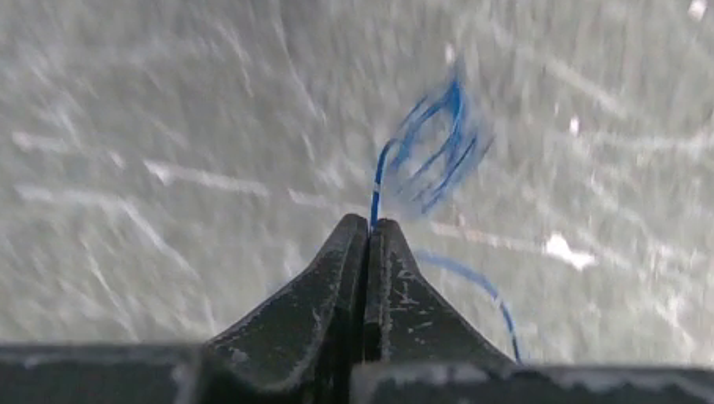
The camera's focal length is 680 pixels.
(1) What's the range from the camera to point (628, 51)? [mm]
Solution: around 421 millimetres
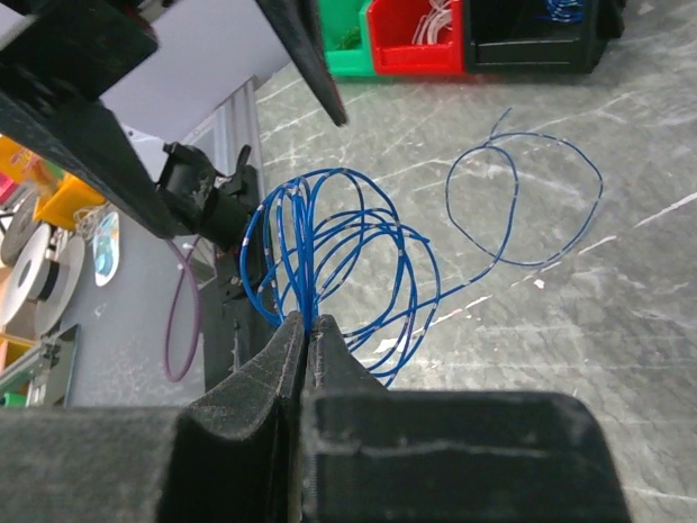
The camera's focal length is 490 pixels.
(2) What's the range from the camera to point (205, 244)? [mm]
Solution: around 670 millimetres
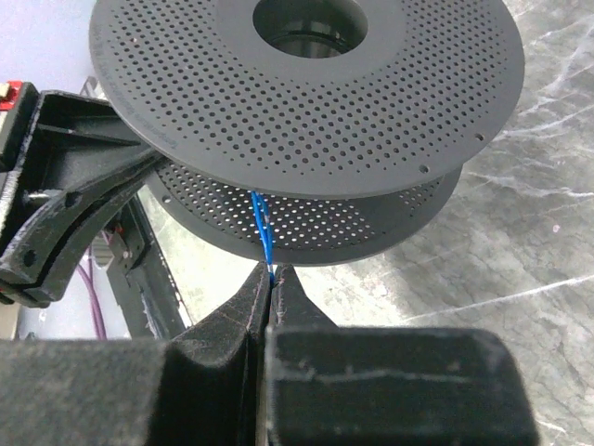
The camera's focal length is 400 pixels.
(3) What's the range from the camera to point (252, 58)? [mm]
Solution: around 168 millimetres
